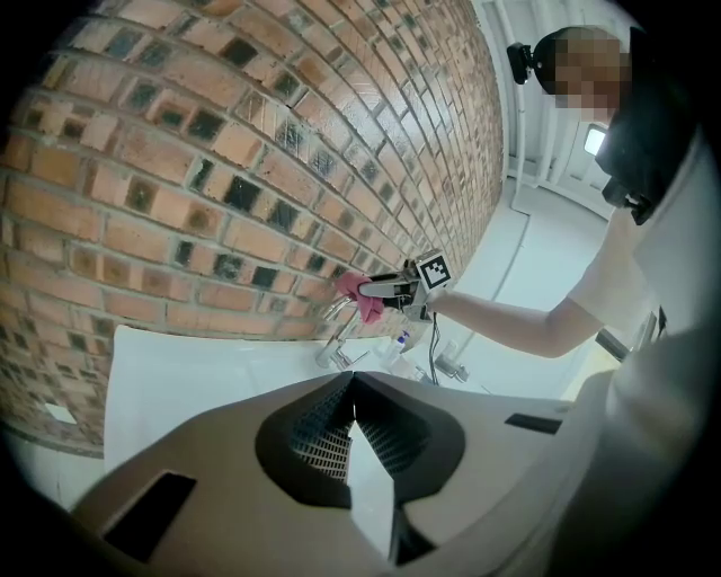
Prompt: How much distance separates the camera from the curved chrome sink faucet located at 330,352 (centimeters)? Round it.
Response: 47cm.

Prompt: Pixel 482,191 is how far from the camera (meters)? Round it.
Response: 0.87m.

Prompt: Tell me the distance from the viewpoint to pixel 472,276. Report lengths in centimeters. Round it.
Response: 144cm.

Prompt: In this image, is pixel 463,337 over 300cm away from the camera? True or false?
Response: False.

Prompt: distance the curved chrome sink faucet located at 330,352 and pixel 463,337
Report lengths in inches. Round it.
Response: 57in.

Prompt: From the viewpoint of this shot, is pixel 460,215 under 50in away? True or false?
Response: True.

